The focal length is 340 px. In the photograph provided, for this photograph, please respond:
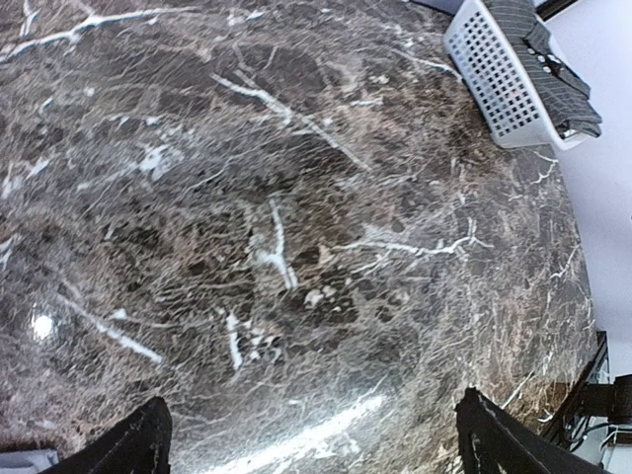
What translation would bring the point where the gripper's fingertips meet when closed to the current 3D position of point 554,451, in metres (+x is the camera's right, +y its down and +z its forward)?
(0.053, -0.006, -0.041)

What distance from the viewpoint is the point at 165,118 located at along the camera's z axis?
0.779 feet

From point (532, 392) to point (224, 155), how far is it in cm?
49.1

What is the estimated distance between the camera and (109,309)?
19.6cm

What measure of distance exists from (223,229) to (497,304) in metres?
0.325

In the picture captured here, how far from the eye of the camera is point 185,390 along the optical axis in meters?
0.206

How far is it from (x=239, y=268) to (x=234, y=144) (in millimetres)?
98

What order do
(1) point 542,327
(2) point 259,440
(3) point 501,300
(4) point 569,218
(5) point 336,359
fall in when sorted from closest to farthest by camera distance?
(2) point 259,440
(5) point 336,359
(3) point 501,300
(1) point 542,327
(4) point 569,218

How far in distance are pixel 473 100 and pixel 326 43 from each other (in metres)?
0.248

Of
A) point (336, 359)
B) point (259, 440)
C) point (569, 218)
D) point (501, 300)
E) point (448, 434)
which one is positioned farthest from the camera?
point (569, 218)

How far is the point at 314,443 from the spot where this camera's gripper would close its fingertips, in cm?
18.0

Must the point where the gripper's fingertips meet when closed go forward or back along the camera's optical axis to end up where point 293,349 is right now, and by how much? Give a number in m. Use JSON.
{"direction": "forward", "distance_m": 0.154}

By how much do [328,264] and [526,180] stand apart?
395mm

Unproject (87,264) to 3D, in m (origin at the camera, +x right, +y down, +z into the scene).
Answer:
(-0.148, 0.017, 0.195)

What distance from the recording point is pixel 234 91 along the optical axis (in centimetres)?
26.8

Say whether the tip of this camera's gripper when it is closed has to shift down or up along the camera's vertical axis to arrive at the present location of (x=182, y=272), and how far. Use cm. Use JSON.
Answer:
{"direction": "up", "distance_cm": 3.1}

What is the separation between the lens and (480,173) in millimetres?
395

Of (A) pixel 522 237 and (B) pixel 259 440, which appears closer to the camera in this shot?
(B) pixel 259 440

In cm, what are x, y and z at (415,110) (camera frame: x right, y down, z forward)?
(12.5, -14.9, 36.3)

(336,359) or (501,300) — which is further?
(501,300)

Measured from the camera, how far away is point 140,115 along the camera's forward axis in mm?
229

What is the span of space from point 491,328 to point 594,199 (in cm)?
44.8

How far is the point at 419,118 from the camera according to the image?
0.362m

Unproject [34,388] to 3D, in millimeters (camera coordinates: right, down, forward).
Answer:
(-183, 101, 160)

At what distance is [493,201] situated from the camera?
1.296ft

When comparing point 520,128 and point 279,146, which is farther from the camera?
point 520,128

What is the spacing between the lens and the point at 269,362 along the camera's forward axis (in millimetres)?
236
